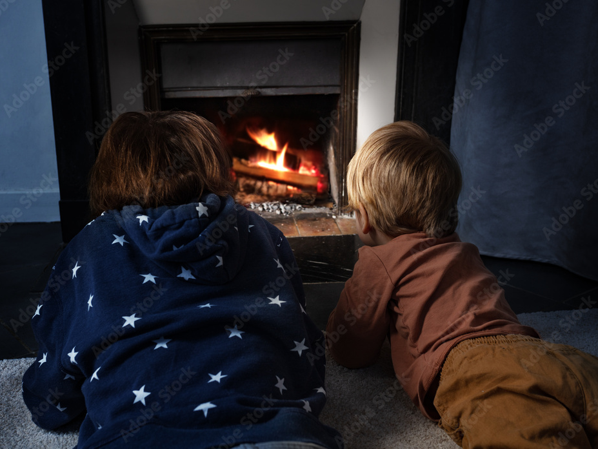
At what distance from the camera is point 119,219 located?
839 mm

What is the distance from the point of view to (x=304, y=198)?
2.55 metres

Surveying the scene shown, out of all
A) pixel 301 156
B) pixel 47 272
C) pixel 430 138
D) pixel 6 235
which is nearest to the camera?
pixel 430 138

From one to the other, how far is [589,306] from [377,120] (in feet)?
3.47

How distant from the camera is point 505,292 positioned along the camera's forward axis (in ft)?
5.44

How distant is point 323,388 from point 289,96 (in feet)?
5.61

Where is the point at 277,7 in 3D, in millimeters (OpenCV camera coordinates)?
(-90, -886, 2040)

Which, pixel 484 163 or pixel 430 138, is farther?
pixel 484 163

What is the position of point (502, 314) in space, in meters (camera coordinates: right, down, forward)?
(0.39, 0.17, 0.96)

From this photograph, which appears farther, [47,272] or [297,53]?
[297,53]

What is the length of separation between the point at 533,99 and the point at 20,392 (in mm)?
1750

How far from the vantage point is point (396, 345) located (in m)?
1.09

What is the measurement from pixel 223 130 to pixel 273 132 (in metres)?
0.26

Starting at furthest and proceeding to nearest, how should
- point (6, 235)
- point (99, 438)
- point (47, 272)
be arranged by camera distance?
point (6, 235)
point (47, 272)
point (99, 438)

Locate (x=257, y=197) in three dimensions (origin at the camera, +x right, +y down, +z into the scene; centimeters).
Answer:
(-22, -14, 263)

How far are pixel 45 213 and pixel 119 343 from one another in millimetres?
1897

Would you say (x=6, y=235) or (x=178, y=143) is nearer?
(x=178, y=143)

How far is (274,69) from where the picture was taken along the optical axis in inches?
87.5

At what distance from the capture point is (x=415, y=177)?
102 centimetres

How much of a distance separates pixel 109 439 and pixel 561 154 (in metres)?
1.66

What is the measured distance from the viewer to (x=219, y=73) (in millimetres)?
2211

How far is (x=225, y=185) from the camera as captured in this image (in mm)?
897

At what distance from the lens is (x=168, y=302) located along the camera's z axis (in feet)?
2.59
